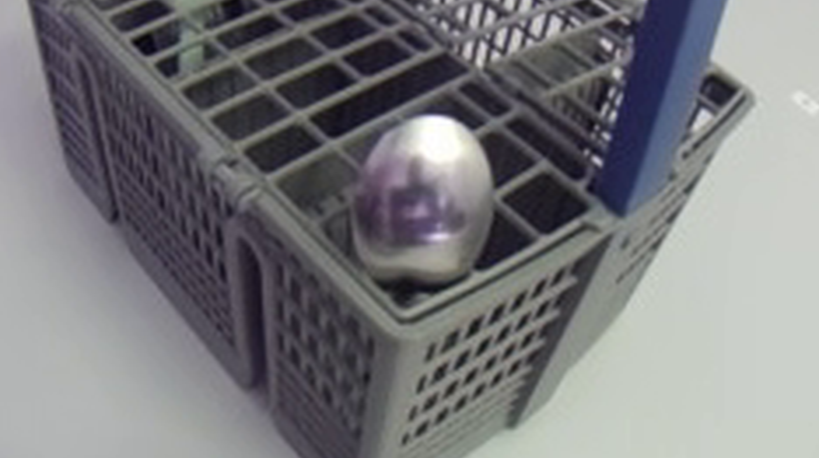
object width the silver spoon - 1 inch
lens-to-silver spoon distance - 6 inches
